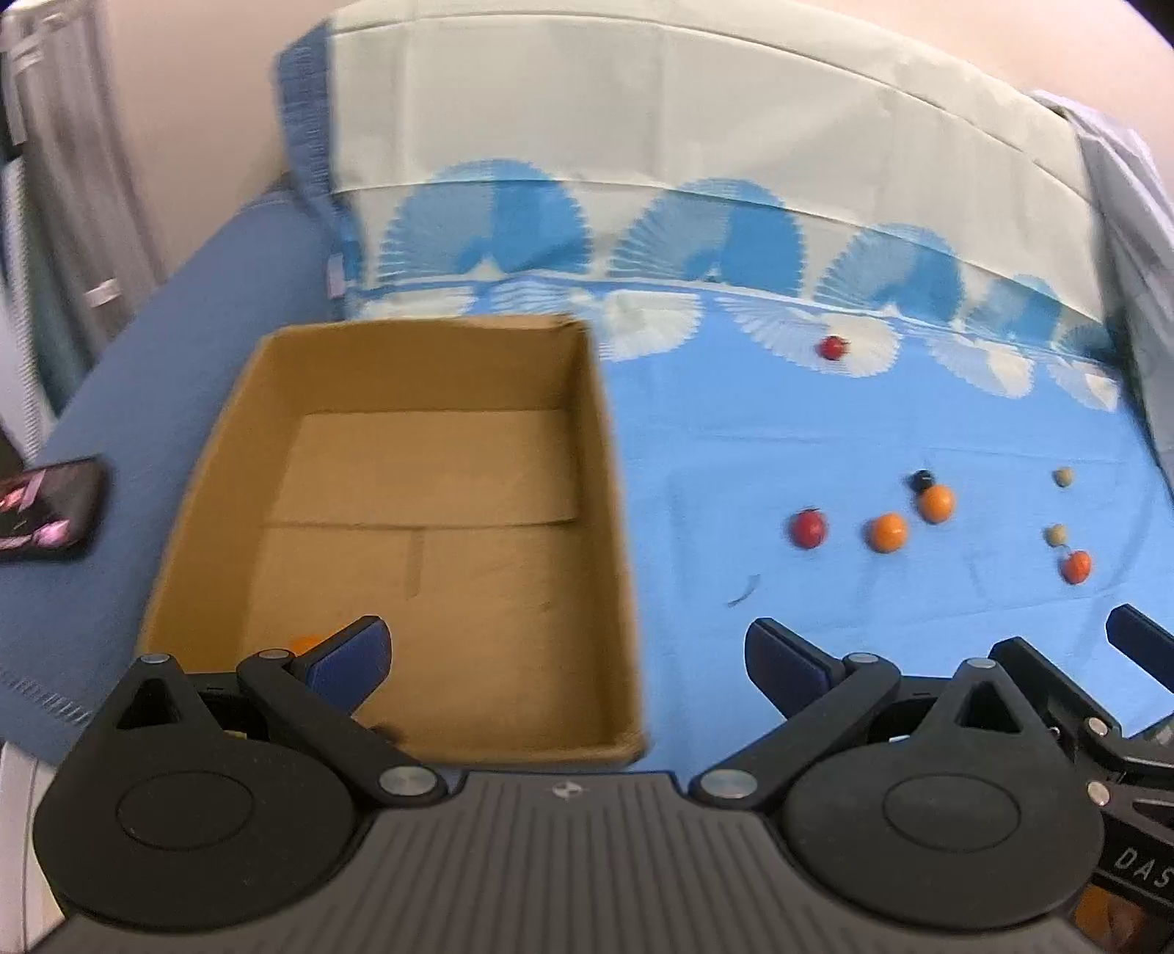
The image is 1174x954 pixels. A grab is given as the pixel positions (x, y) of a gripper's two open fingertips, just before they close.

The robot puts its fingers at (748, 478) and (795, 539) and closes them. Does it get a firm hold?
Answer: No

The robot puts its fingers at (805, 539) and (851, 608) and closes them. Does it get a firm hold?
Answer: No

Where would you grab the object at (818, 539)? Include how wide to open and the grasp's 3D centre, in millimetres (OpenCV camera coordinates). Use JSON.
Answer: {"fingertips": [[784, 516], [831, 547]], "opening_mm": 54, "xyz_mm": [213, 37, 459]}

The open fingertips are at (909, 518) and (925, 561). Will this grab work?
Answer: No

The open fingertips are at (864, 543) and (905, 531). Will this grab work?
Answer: Yes

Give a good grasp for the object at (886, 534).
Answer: [[864, 518], [906, 556]]

